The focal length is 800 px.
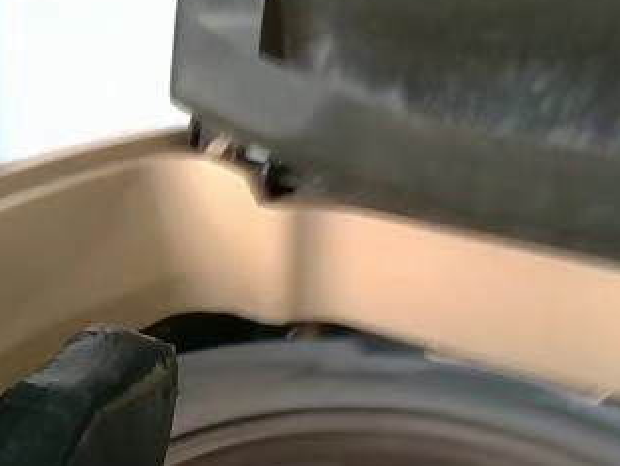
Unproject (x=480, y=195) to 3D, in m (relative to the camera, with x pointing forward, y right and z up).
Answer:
(0.397, 0.085, 0.018)

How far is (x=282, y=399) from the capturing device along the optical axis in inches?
17.33

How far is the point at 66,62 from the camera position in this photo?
2.333ft

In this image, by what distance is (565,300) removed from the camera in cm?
39.2

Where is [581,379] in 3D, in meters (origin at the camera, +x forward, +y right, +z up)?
(0.403, 0.141, -0.076)

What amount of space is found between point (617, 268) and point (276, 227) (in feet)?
0.589

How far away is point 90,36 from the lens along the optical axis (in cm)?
69.4

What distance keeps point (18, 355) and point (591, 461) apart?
273 millimetres

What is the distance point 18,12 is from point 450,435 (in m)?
0.536

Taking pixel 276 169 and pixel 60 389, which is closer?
pixel 60 389

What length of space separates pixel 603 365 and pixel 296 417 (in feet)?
0.543

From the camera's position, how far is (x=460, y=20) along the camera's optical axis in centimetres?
39.4

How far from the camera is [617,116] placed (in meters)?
0.370

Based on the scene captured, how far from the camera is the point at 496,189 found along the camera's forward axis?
1.289 ft

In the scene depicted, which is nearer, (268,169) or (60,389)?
(60,389)

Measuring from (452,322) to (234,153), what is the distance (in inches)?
6.01

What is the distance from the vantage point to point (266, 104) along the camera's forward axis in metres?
0.439

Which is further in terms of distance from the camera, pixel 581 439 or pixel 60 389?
pixel 581 439

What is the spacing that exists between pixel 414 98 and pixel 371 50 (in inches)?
1.28

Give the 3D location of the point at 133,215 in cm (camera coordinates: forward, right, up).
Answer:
(43.1, -9.1, 0.8)

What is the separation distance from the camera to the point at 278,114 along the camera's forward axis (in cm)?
43.8
